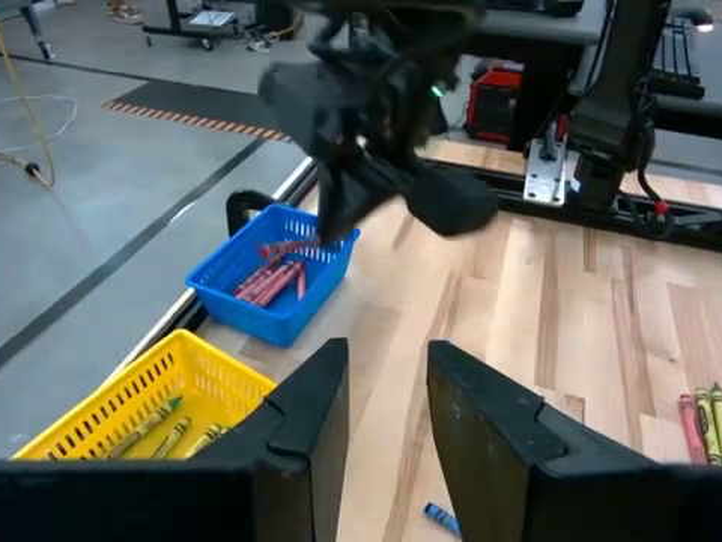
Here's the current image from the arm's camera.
- To point my fingers straight at the yellow bin at (185, 369), up or down in my image?
- In the picture, down.
- Camera distance of the yellow bin at (185, 369)?
- Close to 41.0 centimeters.
- How far sideways, vertically and forward or back is the red crayon at (688, 405) from the tool tip?
- 28.0 centimeters to the right, 18.8 centimeters down and 25.2 centimeters forward, relative to the hand.
- With 10 centimeters more along my pointing direction, would I still be short of the blue bin at (276, 322)? Reply YES or NO.
- YES
